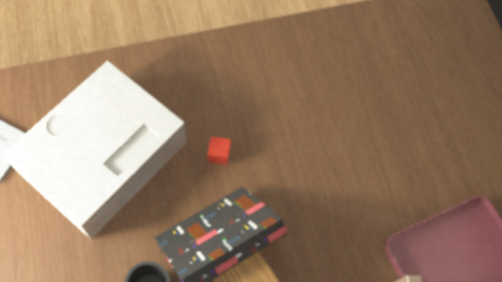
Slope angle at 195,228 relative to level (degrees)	44
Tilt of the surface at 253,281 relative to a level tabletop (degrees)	0
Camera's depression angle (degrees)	65
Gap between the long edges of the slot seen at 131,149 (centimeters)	2.8
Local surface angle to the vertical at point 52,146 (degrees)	90
